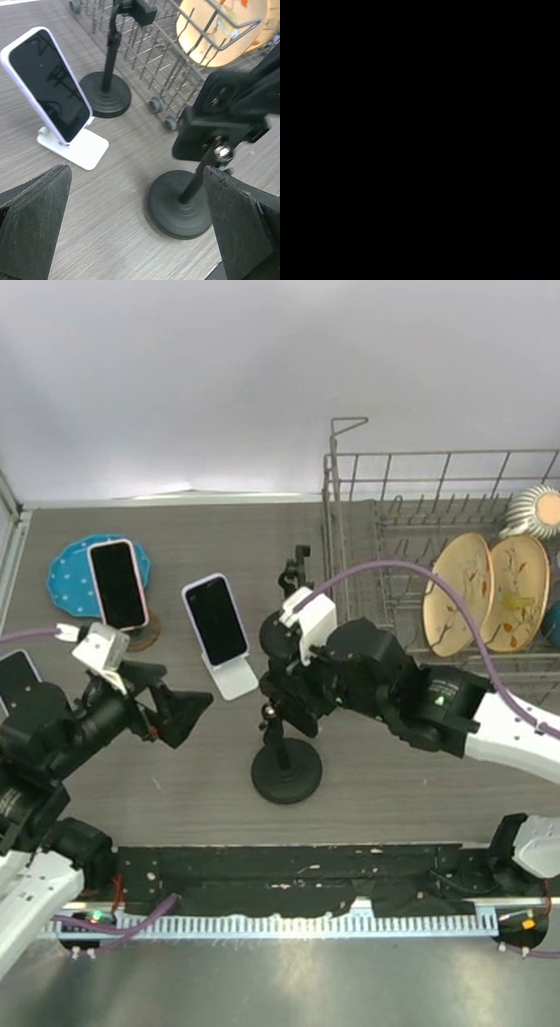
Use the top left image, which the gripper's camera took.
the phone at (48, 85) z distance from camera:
29.0 cm
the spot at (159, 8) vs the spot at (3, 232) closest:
the spot at (3, 232)
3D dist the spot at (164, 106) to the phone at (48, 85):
26.7 cm
